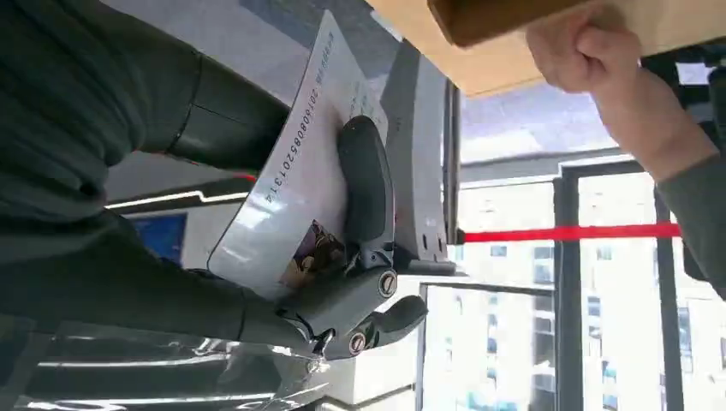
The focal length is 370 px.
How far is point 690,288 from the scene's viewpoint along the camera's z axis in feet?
8.622
